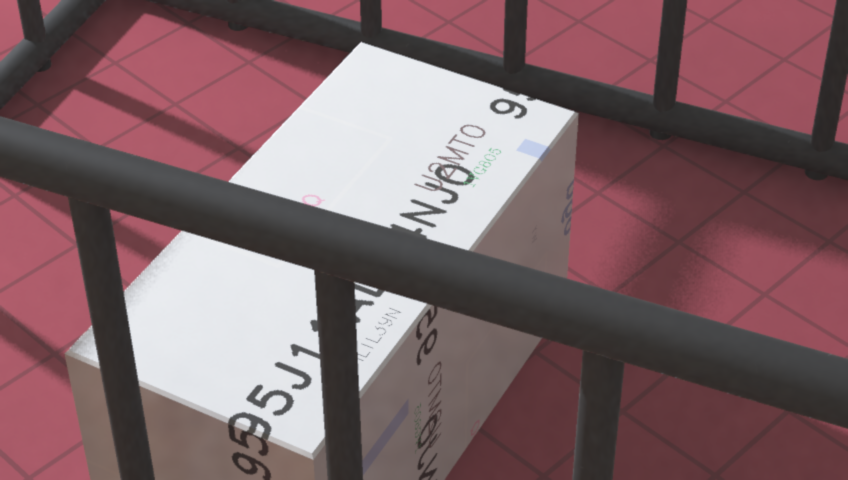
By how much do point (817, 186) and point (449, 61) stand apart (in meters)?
0.12

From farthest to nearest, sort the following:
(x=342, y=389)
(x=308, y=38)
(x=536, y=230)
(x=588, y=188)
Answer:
(x=308, y=38) → (x=588, y=188) → (x=536, y=230) → (x=342, y=389)

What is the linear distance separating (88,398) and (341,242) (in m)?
0.12

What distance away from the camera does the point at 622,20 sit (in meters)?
0.60

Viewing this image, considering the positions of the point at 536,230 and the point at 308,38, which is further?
the point at 308,38

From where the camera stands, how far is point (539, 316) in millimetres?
289

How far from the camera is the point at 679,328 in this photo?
0.927 feet

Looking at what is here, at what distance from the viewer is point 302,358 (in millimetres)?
390

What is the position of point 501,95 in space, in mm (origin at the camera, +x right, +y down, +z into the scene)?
(20, -37, 458)

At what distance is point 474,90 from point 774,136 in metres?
0.12

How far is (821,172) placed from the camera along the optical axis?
21.07 inches

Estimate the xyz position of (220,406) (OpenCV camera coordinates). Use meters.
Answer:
(-0.043, 0.035, 0.380)

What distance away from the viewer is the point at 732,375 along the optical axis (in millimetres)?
279

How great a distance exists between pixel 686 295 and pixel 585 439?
0.20m

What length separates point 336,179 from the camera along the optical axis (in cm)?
43.4

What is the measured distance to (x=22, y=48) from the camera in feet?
1.87

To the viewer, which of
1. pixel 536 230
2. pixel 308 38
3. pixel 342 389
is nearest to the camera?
pixel 342 389

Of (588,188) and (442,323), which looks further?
(588,188)

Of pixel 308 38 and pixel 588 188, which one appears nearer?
pixel 588 188

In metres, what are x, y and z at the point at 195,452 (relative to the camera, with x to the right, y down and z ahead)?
(-0.050, 0.047, 0.391)

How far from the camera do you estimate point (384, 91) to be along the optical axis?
0.46 metres

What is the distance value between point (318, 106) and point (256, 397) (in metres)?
0.10
